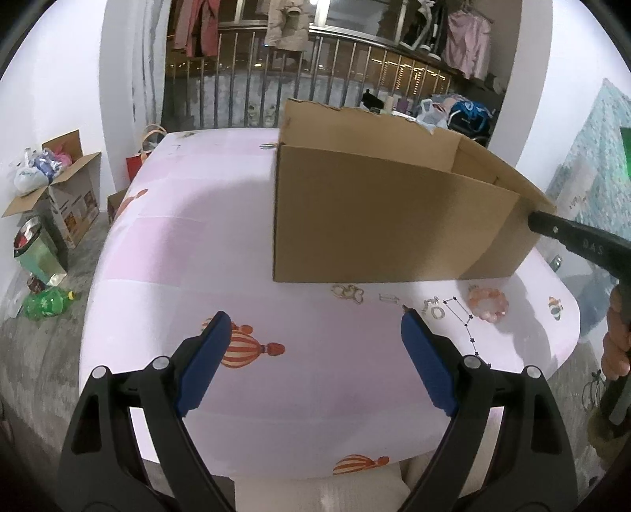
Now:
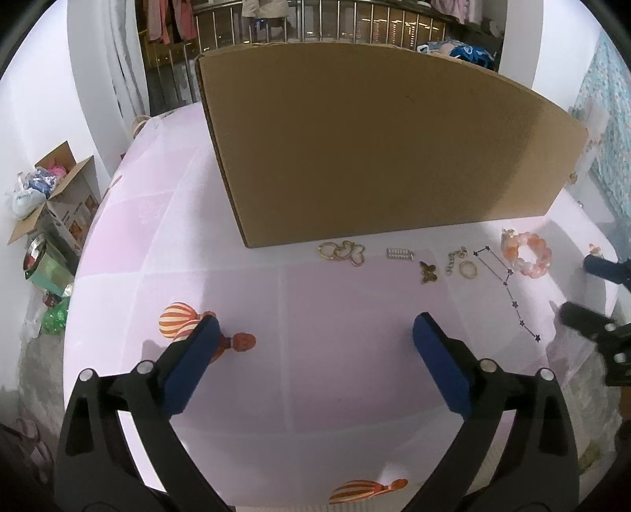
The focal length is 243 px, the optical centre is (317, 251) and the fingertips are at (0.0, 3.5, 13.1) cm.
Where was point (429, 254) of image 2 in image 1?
[409, 300]
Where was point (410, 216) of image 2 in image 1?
[399, 272]
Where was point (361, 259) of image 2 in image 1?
[361, 299]
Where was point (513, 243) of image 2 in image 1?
[475, 295]
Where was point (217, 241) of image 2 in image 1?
[249, 272]
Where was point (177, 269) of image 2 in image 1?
[216, 290]
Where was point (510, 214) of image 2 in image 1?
[478, 275]
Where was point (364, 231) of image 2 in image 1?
[363, 280]
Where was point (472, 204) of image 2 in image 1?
[446, 266]
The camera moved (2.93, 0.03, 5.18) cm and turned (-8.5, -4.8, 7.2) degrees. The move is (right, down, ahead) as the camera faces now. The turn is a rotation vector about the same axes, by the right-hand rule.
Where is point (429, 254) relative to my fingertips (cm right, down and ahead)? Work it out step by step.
In image 1: (409, 300)
Lens distortion: small
Corrected for the turn = (409, 300) rotated by (8.5, 4.8, -7.2) degrees = (435, 251)
Disparity in x = 435 - 429 = 6 px, too small to triangulate
Estimated depth ≈ 14.8 cm
Right of the camera ≈ 7.4 cm
Down from the camera ≈ 0.2 cm
Offset = (right, down, depth) - fingertips = (7.4, 0.2, 14.8) - (0.0, 3.5, 13.1) = (7.4, -3.3, 1.7) cm
Is that point where the fingertips would close? no
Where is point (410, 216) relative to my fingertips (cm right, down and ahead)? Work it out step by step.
In image 1: (399, 272)
Lens distortion: small
Corrected for the turn = (399, 272) rotated by (8.5, 4.8, -7.2) degrees = (422, 224)
Disparity in x = 422 - 410 = 12 px
Pixels from centre = 422 - 317 = 105 px
Depth = (focal length × move right - pixels from centre × move ahead) / disparity = (243 × 2.93 - 105 × 5.18) / 12 = (711.99 - 543.9) / 12 = 168.09 / 12 = 14.0 cm
Right of the camera ≈ 5.7 cm
Down from the camera ≈ -2.1 cm
Offset = (right, down, depth) - fingertips = (5.7, -2.1, 14.0) - (0.0, 3.5, 13.1) = (5.7, -5.6, 0.9) cm
Is that point where the fingertips would close? no
